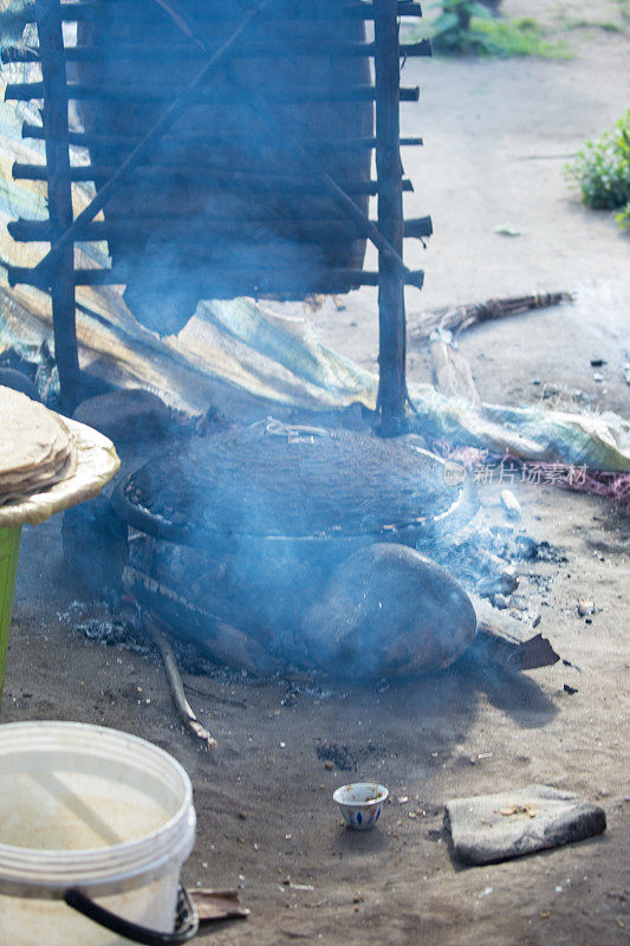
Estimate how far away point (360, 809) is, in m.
3.025
